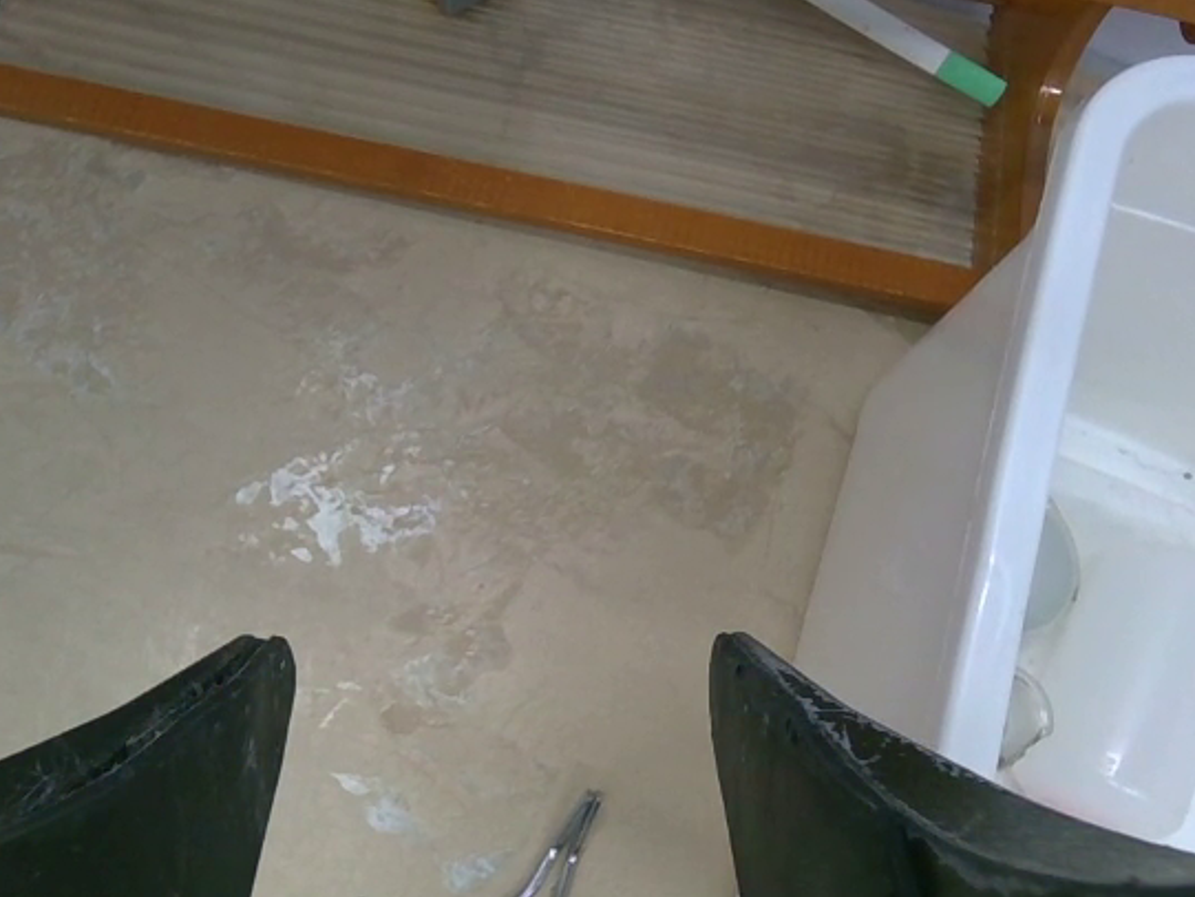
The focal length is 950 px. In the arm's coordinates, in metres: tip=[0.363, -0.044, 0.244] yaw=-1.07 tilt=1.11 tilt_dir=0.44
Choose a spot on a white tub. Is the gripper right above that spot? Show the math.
White tub: pixel (1191, 374)
Where the gripper would land: (454, 714)
Offset right in the picture ≈ 0.281 m
Offset up in the picture ≈ 0.128 m
Picture right, in the arm's axes = (cos(yaw), sin(yaw)) = (cos(-1.07), sin(-1.07)) = (0.480, -0.877)
Picture up, in the arm's axes = (-sin(yaw), cos(yaw)) = (0.877, 0.480)
Move = offset right * picture right + offset up * picture up = 0.281 * (0.480, -0.877) + 0.128 * (0.877, 0.480) = (0.247, -0.185) m
Goal = tip + move = (0.363, -0.044) + (0.247, -0.185) = (0.610, -0.229) m
Distance to move = sqrt(0.247^2 + (-0.185)^2) = 0.309 m
Lined up (within 0.02 m)? 0.309 >= 0.02, so no
